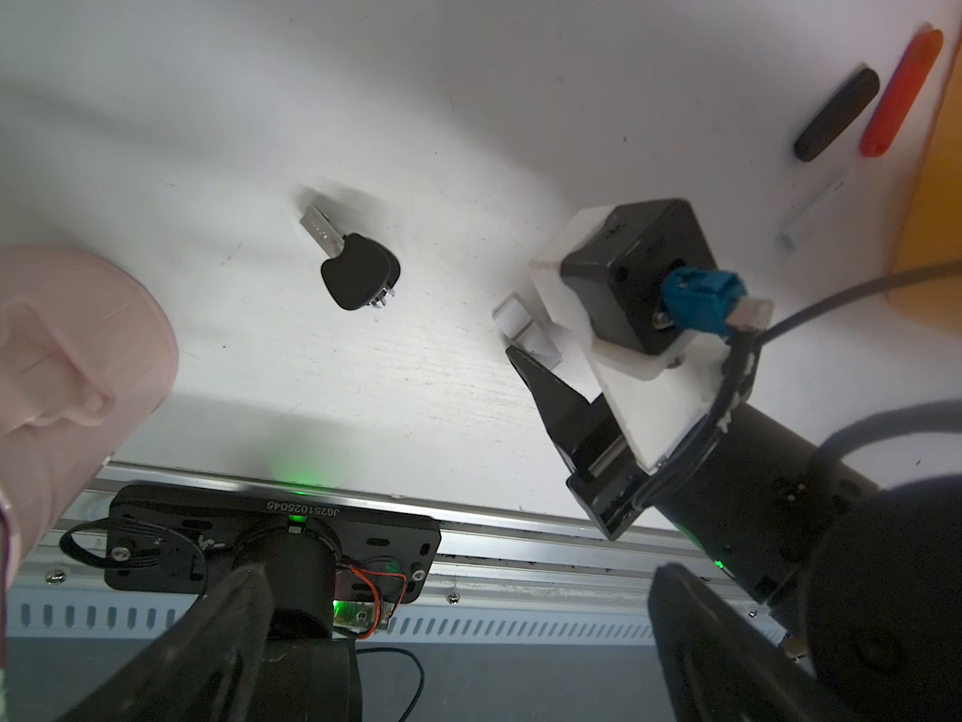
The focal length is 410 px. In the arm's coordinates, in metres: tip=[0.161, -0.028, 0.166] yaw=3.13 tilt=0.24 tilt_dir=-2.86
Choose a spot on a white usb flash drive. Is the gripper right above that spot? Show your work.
White usb flash drive: pixel (522, 325)
Spot straight below the gripper: (403, 340)
Gap right in the picture ≈ 0.074 m
Gap up in the picture ≈ 0.003 m
Picture right, in the arm's axes = (cos(yaw), sin(yaw)) = (cos(3.13), sin(3.13)) = (-1.000, 0.012)
Picture up, in the arm's axes = (-sin(yaw), cos(yaw)) = (-0.012, -1.000)
Move = gap right × picture right + gap up × picture up = 0.074 × (-1.000, 0.012) + 0.003 × (-0.012, -1.000) = (-0.074, -0.002) m
New position = tip + move = (0.161, -0.028) + (-0.074, -0.002) = (0.087, -0.030) m
Length of the move = √((-0.074)² + (-0.002)²) = 0.074 m
Lined up (within 0.02 m)? 0.074 ≥ 0.02, so no
